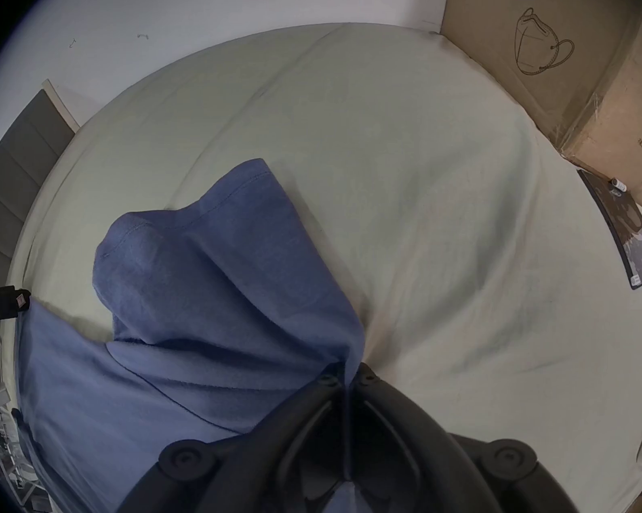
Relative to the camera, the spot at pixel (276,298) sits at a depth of 11.6 centimetres.
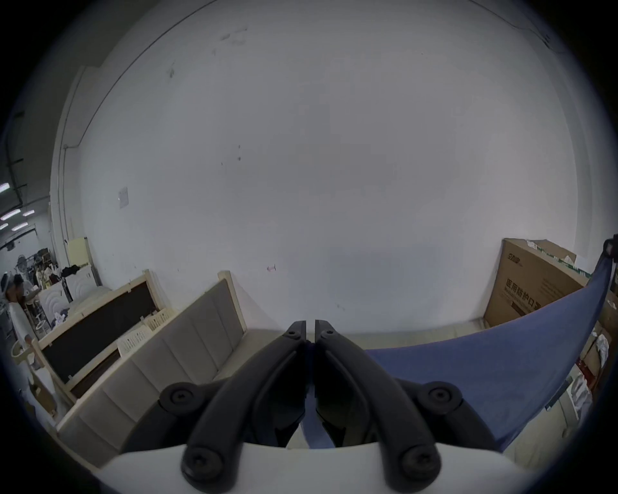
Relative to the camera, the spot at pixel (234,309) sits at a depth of 93.2 centimetres.
